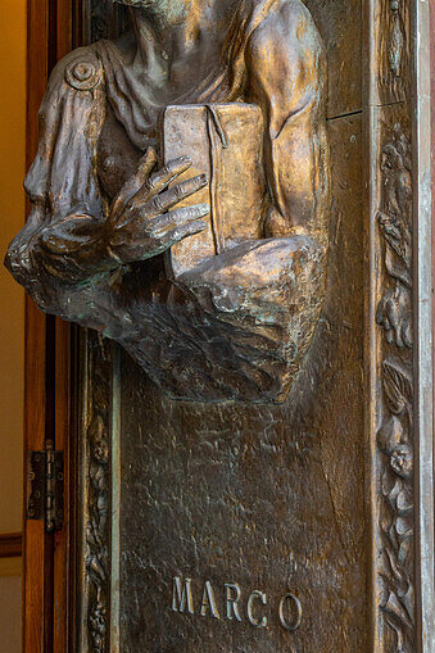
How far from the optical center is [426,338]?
5.17 ft

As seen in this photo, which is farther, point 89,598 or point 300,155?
point 89,598

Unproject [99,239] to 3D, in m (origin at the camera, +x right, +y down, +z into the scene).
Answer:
(-0.14, -0.11, 1.67)

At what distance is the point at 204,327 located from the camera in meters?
1.69

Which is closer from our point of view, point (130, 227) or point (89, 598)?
point (130, 227)

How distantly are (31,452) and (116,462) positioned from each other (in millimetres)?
340

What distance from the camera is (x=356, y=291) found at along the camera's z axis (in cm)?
165

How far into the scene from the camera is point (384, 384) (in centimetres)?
161

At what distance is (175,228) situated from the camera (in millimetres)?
1620

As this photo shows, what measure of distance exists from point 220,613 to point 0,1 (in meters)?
3.04

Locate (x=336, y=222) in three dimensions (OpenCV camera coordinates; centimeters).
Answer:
(14, -13, 168)

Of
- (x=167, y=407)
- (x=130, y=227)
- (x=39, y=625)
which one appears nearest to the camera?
(x=130, y=227)

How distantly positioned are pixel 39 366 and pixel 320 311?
0.76 metres

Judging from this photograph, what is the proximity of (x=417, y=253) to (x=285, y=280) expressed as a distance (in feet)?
0.53

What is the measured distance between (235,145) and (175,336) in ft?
0.86

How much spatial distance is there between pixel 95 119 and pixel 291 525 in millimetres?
607

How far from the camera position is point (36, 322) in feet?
7.56

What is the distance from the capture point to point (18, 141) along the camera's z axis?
446 centimetres

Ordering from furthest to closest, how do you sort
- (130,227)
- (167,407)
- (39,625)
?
1. (39,625)
2. (167,407)
3. (130,227)

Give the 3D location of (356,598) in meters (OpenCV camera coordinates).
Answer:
(0.16, 0.32, 1.65)

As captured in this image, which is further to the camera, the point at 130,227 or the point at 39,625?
the point at 39,625

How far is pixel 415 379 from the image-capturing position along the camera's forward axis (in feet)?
5.16

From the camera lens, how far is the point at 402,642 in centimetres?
159
